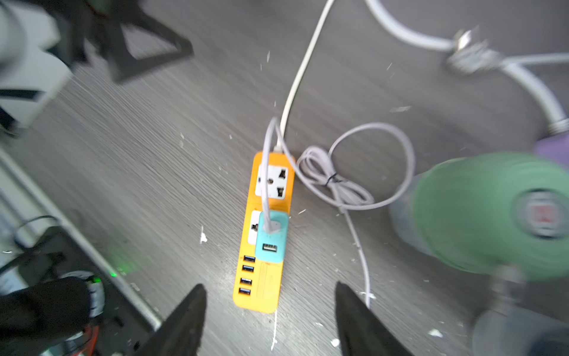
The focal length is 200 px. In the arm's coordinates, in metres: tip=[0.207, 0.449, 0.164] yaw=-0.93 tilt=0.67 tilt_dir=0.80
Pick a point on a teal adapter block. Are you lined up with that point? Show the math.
Teal adapter block: pixel (271, 242)
Spot straight below the gripper: (290, 250)
Gap right in the picture ~ -0.014 m
Gap up in the picture ~ 0.014 m
Picture right, in the arm's axes = (cos(yaw), sin(yaw)) = (cos(-0.93), sin(-0.93)) = (0.598, -0.802)
Picture up, in the arm's axes = (-sin(yaw), cos(yaw)) = (0.802, 0.598)
Move = gap right * picture right + gap up * picture up = -0.014 * (0.598, -0.802) + 0.014 * (0.802, 0.598) = (0.003, 0.020) m
Target = tip + move = (0.207, 0.449) + (0.003, 0.020) = (0.210, 0.469) m
Distance to move = sqrt(0.003**2 + 0.020**2) = 0.02022 m
Lined up (within 0.02 m)? 0.02022 >= 0.02, so no
